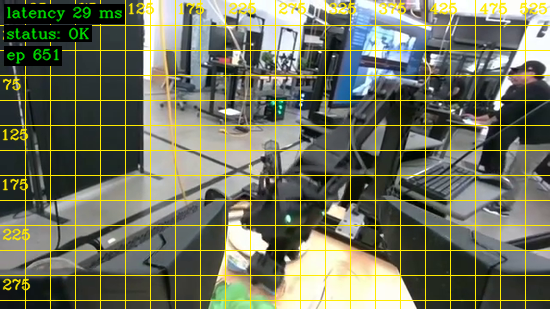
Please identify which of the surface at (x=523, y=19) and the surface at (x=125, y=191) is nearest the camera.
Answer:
surface at (x=125, y=191)
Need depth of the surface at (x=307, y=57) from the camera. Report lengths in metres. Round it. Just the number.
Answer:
5.3
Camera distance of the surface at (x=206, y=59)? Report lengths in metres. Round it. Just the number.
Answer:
4.9
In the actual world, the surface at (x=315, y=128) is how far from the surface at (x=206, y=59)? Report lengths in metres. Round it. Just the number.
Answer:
4.2
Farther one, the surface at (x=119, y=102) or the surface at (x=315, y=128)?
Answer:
surface at (x=119, y=102)
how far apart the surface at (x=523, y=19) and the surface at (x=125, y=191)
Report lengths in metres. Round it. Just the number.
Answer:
5.8
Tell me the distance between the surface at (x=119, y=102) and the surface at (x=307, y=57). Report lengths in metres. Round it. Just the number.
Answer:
3.8
